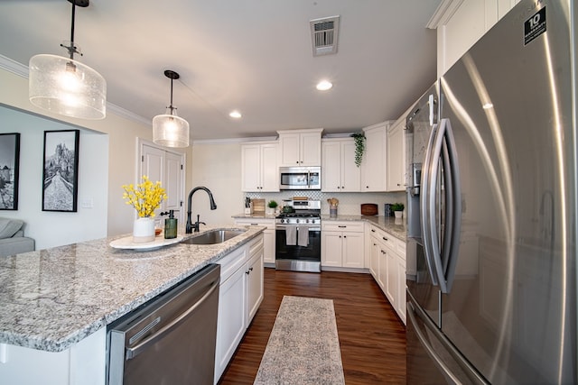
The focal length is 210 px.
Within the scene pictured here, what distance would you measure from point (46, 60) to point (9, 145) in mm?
3484

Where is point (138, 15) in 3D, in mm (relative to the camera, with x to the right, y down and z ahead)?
(-1009, -1188, 1441)

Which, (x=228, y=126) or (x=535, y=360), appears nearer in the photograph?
(x=535, y=360)

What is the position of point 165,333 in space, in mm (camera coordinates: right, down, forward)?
(-503, 575, 877)

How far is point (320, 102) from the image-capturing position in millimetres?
2773

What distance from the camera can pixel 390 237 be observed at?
2.46 m

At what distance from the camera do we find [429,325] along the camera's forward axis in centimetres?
103

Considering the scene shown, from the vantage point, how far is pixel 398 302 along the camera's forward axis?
2178 millimetres

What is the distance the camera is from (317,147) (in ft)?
12.8

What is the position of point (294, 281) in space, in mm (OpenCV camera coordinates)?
(89, 1353, 3250)

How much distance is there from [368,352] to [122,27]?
315 centimetres

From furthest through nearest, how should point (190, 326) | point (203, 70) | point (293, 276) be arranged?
point (293, 276) → point (203, 70) → point (190, 326)

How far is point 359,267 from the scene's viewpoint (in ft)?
11.6

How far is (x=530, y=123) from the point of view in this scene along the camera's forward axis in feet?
1.86

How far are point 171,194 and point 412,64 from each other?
4271mm

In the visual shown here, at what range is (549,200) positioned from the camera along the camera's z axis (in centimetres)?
52

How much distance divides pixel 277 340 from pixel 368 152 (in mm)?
3102

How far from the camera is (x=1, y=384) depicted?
658 millimetres

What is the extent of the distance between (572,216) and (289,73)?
2.13 meters

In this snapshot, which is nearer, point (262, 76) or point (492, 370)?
point (492, 370)

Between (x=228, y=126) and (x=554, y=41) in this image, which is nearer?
(x=554, y=41)

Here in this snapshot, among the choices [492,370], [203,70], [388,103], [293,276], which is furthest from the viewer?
[293,276]

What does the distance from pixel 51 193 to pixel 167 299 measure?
3.58 m
